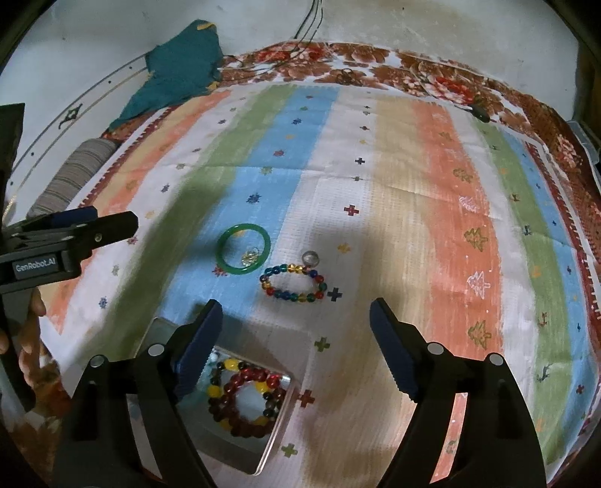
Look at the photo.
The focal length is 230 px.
Work out how far the woven striped cloth seen at 413,195 is from the spot at pixel 205,210. Use centimetres. Just the number. -> 31.3
Which is closest to the camera between the spot at pixel 318,440 and the woven striped cloth seen at 413,195? -> spot at pixel 318,440
Say whether the spot at pixel 405,313 sits closer to the lens than the spot at pixel 209,222 does. Write 1 for yes and 0 for no. -> 1
